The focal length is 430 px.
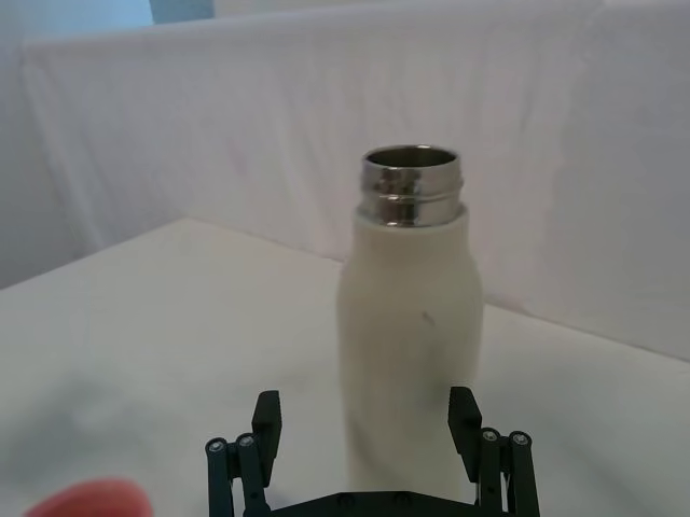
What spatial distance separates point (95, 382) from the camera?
0.389 meters

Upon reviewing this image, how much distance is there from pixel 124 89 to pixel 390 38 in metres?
0.488

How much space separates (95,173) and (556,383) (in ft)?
2.963

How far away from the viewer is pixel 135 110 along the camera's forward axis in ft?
2.231

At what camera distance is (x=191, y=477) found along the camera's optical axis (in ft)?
0.975

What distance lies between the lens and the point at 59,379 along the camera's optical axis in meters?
0.395

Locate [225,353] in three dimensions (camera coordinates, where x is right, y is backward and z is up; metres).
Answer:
(-0.121, -0.418, -0.087)

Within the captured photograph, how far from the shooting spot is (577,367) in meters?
0.377

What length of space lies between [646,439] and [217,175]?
591 mm

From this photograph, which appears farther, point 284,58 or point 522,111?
point 284,58

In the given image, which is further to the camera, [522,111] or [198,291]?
[198,291]

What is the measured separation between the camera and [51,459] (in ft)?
1.037

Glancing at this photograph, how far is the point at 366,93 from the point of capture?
436mm

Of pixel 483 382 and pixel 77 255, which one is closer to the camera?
pixel 483 382

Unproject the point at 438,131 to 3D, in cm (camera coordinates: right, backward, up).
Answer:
(8.7, -41.1, 13.0)

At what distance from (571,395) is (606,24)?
285mm

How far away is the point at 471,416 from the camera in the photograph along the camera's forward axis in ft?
0.507
